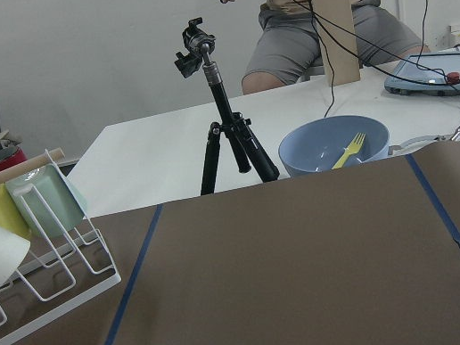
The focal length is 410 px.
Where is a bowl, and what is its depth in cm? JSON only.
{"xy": [314, 146], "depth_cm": 80.1}
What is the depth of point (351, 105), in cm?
105.7
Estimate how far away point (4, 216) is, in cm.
48.7
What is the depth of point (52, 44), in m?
2.34
